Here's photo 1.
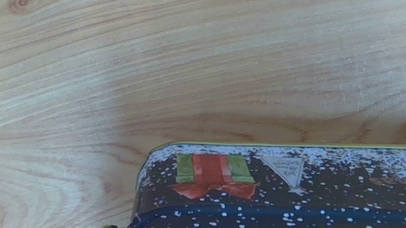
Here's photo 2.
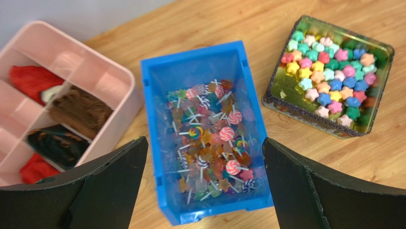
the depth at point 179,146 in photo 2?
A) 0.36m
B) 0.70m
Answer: A
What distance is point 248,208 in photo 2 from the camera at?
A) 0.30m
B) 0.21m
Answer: A
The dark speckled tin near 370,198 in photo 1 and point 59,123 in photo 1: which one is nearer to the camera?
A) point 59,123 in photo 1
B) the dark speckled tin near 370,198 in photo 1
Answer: B
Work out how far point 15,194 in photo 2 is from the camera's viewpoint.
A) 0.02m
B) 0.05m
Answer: B
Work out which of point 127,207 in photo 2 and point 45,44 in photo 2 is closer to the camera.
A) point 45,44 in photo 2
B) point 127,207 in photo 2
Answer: B
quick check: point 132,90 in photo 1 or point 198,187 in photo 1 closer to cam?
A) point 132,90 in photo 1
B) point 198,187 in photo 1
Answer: B
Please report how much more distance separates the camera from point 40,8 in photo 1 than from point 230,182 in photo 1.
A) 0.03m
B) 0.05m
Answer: B
